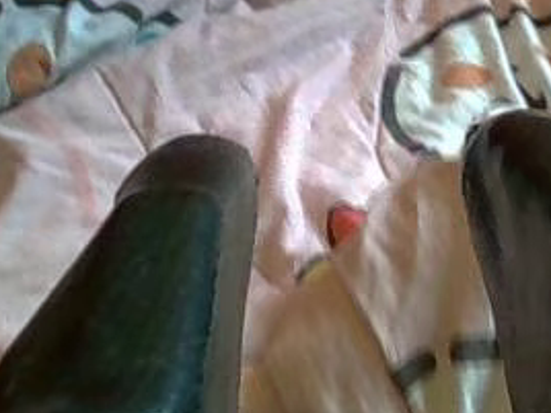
| camera range to the surface at (x=260, y=124) | 0.504 m |
| camera range to the surface at (x=179, y=151) | 0.090 m |
| camera range to the surface at (x=56, y=70) | 0.502 m |
| camera range to the surface at (x=375, y=309) | 0.322 m |
| camera range to the surface at (x=424, y=296) | 0.319 m |
